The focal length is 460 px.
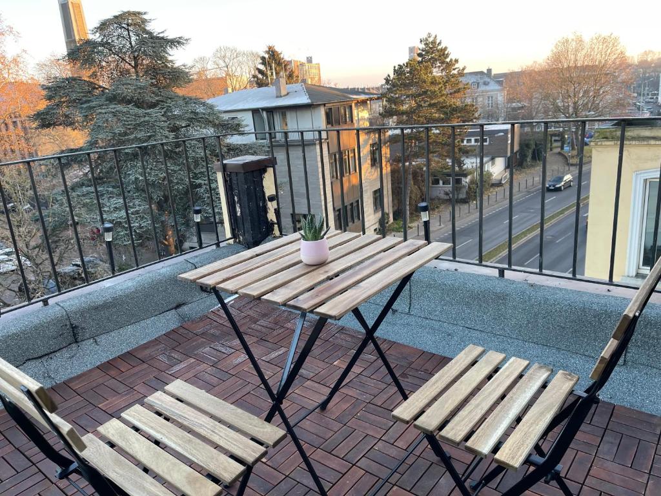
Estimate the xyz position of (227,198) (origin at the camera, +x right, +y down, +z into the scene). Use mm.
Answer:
(-840, -403, 3793)

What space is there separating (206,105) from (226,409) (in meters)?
18.2

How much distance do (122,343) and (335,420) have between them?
5.23ft

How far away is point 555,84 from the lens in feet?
108

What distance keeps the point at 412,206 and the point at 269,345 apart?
81.2 ft

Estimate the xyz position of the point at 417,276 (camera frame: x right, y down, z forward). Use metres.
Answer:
(0.54, 0.18, 2.87)

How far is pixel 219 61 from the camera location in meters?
32.8

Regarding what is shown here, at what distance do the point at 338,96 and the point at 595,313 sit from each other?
22.2 meters

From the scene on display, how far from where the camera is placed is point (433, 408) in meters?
1.48

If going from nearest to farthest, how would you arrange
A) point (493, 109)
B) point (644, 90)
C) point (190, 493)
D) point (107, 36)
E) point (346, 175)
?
point (190, 493) < point (107, 36) < point (346, 175) < point (644, 90) < point (493, 109)

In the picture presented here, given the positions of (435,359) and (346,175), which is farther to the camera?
(346,175)

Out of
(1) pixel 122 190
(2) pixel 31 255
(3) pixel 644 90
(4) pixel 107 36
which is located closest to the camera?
(1) pixel 122 190

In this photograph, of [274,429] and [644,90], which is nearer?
[274,429]

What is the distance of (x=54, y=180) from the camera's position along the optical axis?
15609mm

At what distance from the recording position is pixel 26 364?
2660 mm

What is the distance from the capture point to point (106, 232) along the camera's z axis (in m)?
3.08

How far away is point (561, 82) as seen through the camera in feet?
108

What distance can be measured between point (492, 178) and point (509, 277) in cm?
2884

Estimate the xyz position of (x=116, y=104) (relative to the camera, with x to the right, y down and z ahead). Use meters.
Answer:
(-7.57, -5.06, 16.45)

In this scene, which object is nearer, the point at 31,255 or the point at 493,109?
the point at 31,255

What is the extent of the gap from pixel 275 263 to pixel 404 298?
1.14 meters

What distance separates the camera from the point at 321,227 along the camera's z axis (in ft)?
6.53

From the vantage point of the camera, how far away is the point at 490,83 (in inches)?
1667
